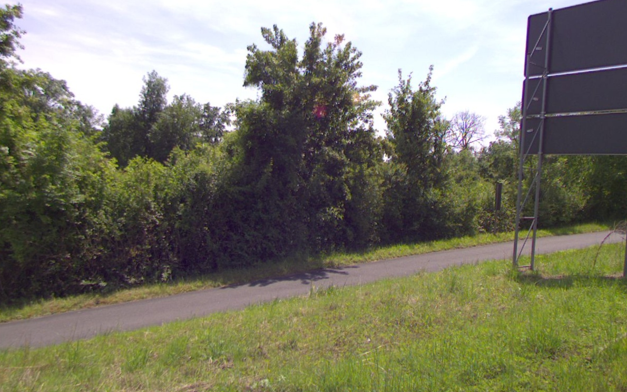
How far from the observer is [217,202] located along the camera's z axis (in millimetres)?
13238

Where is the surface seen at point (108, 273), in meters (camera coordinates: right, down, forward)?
(-4.52, 1.66, 11.41)

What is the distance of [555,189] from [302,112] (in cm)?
1372

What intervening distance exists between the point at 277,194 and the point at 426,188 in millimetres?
6087

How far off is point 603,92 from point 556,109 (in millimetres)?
897

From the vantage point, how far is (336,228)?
15226 millimetres

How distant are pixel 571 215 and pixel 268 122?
50.3 ft

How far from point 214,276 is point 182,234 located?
244cm

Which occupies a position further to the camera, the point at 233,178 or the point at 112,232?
the point at 233,178

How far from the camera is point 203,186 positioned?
12725 mm

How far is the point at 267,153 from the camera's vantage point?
46.7 feet

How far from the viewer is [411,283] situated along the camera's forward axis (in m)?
9.50

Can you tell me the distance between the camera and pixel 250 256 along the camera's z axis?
1310cm

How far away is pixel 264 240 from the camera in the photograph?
1352 cm

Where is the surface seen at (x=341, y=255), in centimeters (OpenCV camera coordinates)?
(76, 157, 1420)

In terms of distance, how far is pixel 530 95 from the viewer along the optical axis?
1115 cm

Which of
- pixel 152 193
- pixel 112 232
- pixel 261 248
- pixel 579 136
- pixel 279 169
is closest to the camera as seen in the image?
pixel 579 136

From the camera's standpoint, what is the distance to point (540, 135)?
11017 millimetres

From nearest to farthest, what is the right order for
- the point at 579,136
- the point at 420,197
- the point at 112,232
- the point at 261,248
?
the point at 579,136, the point at 112,232, the point at 261,248, the point at 420,197

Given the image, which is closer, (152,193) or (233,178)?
(152,193)

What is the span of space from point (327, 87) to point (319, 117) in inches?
44.3

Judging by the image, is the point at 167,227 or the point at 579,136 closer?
the point at 579,136

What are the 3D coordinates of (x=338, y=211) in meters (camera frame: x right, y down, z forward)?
(0.68, 0.42, 14.72)
